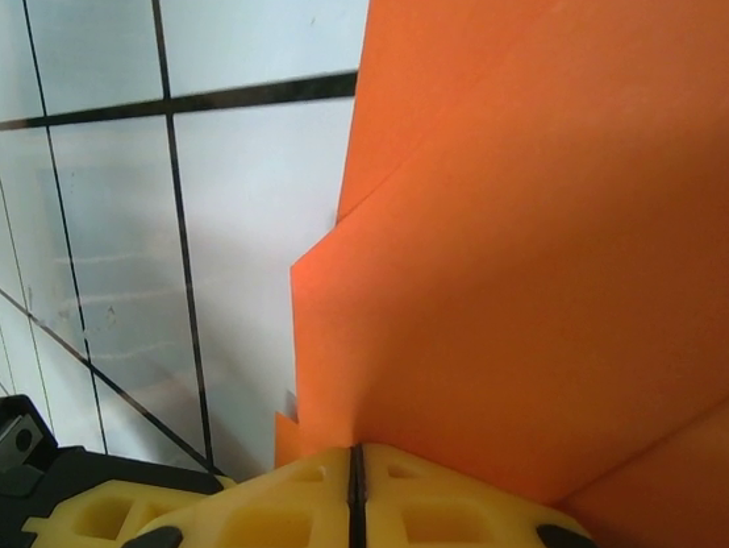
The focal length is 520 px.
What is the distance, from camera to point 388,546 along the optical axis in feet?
0.19

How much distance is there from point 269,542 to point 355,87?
0.221ft

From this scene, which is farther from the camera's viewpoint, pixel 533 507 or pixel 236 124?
pixel 236 124

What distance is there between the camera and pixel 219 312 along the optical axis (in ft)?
0.41

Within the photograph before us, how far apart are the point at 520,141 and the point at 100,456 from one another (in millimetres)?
119

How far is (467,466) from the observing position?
0.08 metres

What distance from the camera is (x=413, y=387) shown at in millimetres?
81

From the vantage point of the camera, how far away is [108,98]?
0.479ft

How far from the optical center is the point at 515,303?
6.6cm

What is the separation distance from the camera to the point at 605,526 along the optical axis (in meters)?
0.07

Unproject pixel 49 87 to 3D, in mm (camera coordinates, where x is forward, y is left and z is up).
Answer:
(179, 111, 66)

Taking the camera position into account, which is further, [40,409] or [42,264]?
[40,409]

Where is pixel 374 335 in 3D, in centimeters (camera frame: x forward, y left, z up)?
(8.5, -0.2, -1.0)

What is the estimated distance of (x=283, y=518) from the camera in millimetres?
69

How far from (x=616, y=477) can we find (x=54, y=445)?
15.6 centimetres

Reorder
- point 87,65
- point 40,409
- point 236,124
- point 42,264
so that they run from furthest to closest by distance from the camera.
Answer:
point 40,409 → point 42,264 → point 87,65 → point 236,124

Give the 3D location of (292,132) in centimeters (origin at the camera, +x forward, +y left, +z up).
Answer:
(9.3, 1.3, 2.5)

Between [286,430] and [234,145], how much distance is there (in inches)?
2.46

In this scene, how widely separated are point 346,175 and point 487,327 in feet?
0.11

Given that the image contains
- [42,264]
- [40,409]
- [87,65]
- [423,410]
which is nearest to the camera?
[423,410]

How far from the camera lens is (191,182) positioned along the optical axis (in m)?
0.12

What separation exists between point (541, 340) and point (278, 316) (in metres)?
0.06
